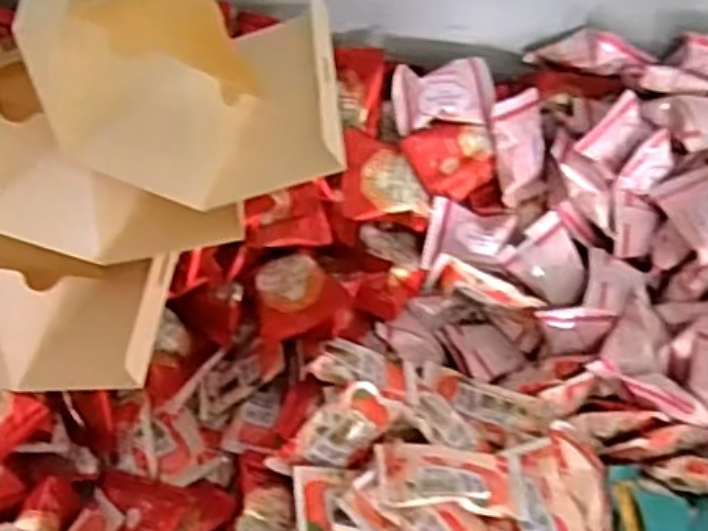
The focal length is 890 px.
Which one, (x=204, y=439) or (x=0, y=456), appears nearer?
(x=0, y=456)

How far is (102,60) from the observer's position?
387 millimetres

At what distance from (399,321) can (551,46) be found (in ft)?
0.62

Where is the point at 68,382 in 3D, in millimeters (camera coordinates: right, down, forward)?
(-151, 62, 461)

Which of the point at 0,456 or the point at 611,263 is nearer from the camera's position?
the point at 0,456

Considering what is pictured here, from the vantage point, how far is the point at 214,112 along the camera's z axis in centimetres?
41.9

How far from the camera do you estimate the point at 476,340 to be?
1.801 ft

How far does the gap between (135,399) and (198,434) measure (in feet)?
0.15

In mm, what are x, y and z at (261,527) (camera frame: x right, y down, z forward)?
(-52, 144, 496)

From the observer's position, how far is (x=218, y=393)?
1.744 ft

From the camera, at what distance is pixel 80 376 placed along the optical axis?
18.21 inches

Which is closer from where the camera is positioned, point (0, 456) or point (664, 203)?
point (0, 456)

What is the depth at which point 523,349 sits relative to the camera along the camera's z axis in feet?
1.84

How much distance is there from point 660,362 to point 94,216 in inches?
12.31

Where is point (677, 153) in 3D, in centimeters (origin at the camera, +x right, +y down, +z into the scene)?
(18.5, -6.5, 53.1)

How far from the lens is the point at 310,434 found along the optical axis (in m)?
0.48

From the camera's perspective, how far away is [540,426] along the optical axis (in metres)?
0.50

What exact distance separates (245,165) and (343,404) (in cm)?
13.8

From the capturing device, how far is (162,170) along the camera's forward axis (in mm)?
417

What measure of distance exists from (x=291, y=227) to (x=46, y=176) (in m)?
0.15

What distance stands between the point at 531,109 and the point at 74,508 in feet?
1.14
